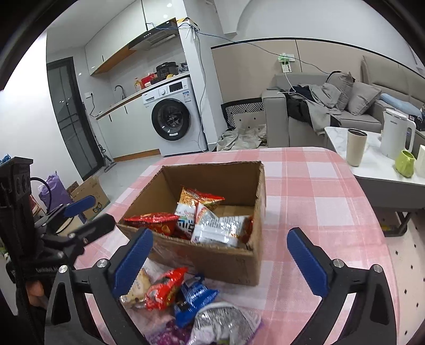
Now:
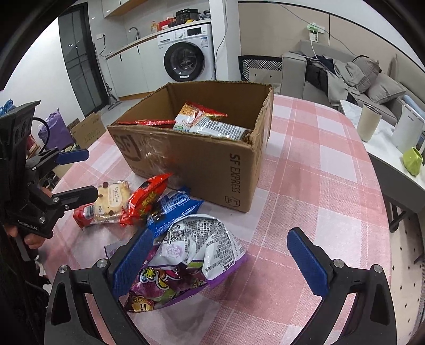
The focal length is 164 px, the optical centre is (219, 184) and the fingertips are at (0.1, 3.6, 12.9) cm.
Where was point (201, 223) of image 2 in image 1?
[221, 310]
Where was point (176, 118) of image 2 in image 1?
[178, 208]
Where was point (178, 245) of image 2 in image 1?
[207, 330]
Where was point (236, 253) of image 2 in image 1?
[253, 326]
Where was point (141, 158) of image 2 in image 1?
[154, 251]
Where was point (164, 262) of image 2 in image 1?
[199, 341]
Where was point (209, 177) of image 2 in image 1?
[220, 269]
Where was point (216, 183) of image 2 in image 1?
[226, 272]
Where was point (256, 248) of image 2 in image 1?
[269, 312]
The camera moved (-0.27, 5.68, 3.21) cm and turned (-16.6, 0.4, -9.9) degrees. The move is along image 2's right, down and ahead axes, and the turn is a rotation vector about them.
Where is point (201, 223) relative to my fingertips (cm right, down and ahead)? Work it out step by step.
Same point in image 1: (221, 310)
Lens distortion: too large to triangulate
Depth ≈ 13.5 cm
Right of the camera = (x − centre x) × depth ÷ focal length = (201 − 219) × 13.5 ÷ 164 = -1.5 cm
Down from the camera = (y − centre y) × depth ÷ focal length = (223 − 184) × 13.5 ÷ 164 = 3.2 cm
Offset = (right, down, depth) − fingertips = (-1.5, 3.2, 13.5) − (0.1, 3.6, 12.9) = (-1.6, -0.4, 0.6) cm
Would closing now pinch that exact spot? maybe
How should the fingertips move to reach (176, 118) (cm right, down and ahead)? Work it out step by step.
Same point in image 1: (178, 208)
Lens distortion: too large to triangulate
Depth ≈ 25.9 cm
Right of the camera ≈ -7.4 cm
Down from the camera ≈ -11.3 cm
Offset = (right, down, depth) − fingertips = (-7.4, -11.3, 25.9) − (0.1, 3.6, 12.9) = (-7.5, -14.9, 13.0) cm
Would closing now pinch that exact spot? no
